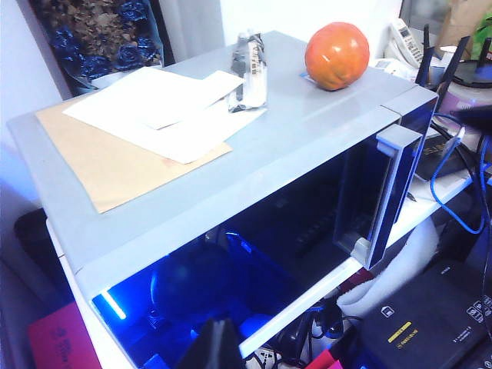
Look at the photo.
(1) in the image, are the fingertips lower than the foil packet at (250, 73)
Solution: Yes
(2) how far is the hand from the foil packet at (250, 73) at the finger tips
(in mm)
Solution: 423
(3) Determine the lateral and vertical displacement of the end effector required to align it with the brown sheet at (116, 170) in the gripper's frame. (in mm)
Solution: left 128, then down 76
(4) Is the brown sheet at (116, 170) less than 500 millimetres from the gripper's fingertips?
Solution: Yes
